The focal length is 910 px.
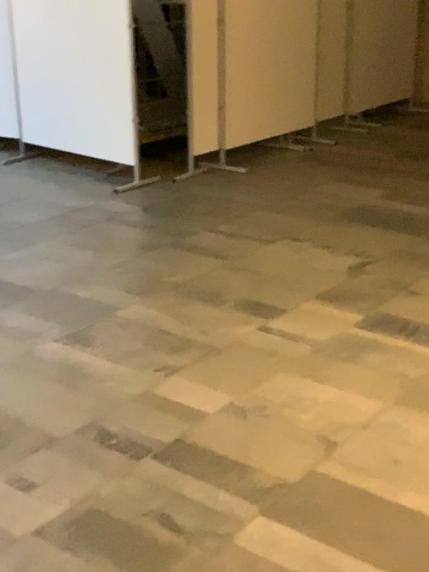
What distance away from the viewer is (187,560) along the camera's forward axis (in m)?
2.42

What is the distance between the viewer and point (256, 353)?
3593 millimetres

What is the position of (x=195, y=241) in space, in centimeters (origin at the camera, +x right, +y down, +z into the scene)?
(-10, -24, 488)

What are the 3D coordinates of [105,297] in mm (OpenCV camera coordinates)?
(-491, 50, 4142)

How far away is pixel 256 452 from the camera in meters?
2.91

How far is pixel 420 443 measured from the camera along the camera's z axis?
9.68ft

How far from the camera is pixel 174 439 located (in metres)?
2.99

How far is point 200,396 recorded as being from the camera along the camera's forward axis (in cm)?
326

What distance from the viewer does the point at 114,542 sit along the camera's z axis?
8.16ft

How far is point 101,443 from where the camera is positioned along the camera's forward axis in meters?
2.96

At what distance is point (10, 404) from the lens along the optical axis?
321 cm
